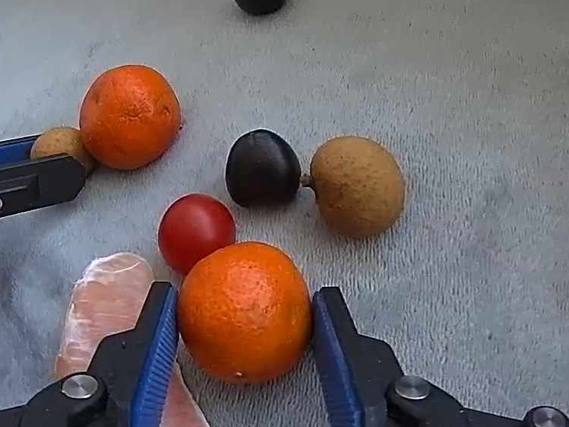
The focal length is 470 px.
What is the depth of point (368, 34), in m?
0.180
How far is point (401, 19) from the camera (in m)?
0.179
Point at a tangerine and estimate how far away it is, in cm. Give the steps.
Pixel: (128, 109)
Edges: (91, 154), (166, 80)
Span in the image = √((166 - 91)² + (154 - 80)²) = 105 px
Actual span ≈ 4.0 cm
Distance from the camera = focal length · actual span / span in the image = 470 · 4.0 / 105 = 17.9 cm
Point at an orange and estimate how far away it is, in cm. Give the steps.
Pixel: (243, 302)
Edges: (244, 242), (244, 382)
Span in the image = 382 - 242 = 140 px
Actual span ≈ 3.5 cm
Distance from the camera = focal length · actual span / span in the image = 470 · 3.5 / 140 = 11.8 cm
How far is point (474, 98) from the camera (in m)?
0.149
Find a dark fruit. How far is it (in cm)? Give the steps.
Pixel: (264, 168)
Edges: (260, 129), (265, 205)
Span in the image = √((265 - 260)² + (205 - 129)²) = 76 px
Actual span ≈ 2.4 cm
Distance from the camera = focal length · actual span / span in the image = 470 · 2.4 / 76 = 14.8 cm
